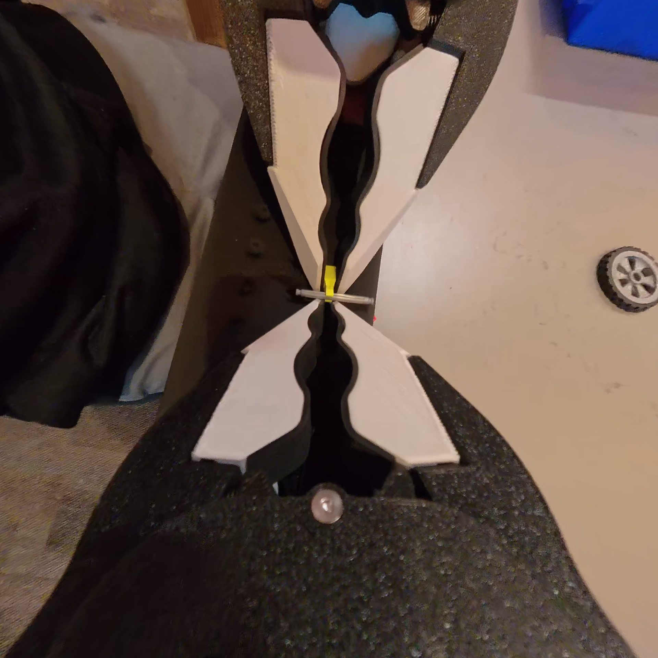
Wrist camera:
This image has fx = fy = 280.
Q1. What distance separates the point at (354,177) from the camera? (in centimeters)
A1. 16.7

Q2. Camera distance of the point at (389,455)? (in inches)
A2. 2.6

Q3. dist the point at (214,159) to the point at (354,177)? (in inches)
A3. 10.1

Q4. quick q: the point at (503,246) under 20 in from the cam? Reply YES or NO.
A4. YES.

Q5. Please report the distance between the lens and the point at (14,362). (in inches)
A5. 7.7

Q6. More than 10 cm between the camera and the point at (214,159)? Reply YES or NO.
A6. YES.

